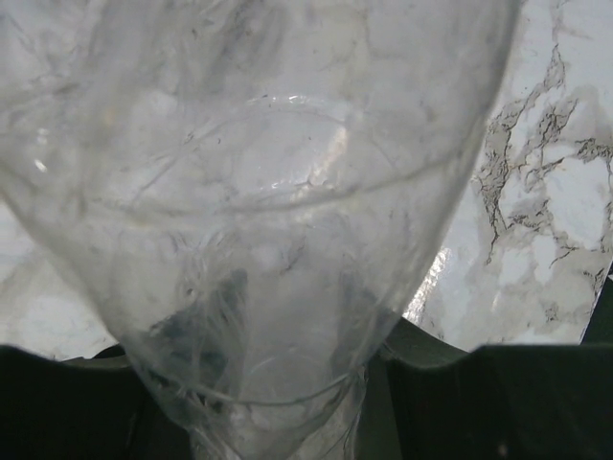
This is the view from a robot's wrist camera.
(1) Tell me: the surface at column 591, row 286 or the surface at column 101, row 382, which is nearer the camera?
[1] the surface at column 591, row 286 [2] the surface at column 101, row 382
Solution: [2]
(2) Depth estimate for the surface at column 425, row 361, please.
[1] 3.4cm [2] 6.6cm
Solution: [2]
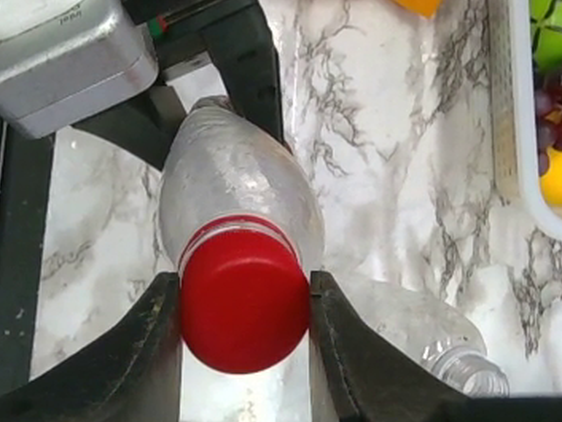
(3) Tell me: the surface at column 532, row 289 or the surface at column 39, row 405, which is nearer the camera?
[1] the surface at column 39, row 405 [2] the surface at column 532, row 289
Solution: [1]
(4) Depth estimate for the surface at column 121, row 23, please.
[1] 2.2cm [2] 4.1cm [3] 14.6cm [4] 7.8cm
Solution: [3]
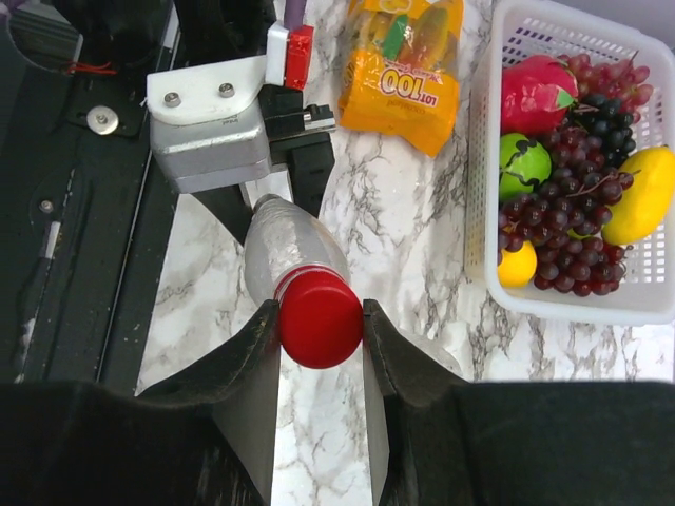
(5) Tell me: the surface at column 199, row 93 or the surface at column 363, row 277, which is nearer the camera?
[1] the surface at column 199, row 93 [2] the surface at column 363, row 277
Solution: [1]
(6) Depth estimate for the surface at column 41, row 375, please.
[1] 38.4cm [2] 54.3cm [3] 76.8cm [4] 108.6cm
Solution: [1]
